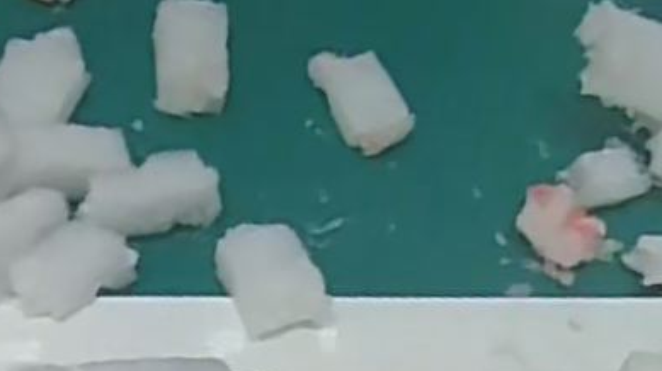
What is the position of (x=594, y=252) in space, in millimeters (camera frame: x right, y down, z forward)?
(108, 28, 467)

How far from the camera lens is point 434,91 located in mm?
534

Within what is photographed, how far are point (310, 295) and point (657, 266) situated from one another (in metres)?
0.14

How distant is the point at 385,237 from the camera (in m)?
0.48

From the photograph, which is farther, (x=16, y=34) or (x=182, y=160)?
(x=16, y=34)

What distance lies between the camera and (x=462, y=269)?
469 millimetres

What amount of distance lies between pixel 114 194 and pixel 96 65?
9.5 cm

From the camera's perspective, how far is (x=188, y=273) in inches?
17.65

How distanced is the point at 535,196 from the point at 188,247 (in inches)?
5.71

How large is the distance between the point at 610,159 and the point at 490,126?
0.06m

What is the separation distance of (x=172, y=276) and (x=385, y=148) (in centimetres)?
11.7

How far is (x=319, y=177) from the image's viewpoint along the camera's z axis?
0.50 m

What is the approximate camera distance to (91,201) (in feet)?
1.46

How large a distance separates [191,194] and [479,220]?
0.12 meters

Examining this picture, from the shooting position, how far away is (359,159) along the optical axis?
50.4cm

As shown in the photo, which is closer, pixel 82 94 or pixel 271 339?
pixel 271 339

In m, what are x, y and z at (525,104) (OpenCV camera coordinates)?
(0.090, -0.037, 0.527)

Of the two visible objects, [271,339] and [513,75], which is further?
[513,75]

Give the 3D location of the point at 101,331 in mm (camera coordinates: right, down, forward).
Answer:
(-86, 55, 427)

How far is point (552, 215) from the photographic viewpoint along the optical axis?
0.47 m

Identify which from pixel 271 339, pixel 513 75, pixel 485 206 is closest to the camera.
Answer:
pixel 271 339

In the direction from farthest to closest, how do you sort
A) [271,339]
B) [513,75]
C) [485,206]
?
1. [513,75]
2. [485,206]
3. [271,339]

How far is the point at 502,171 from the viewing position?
50.4 cm
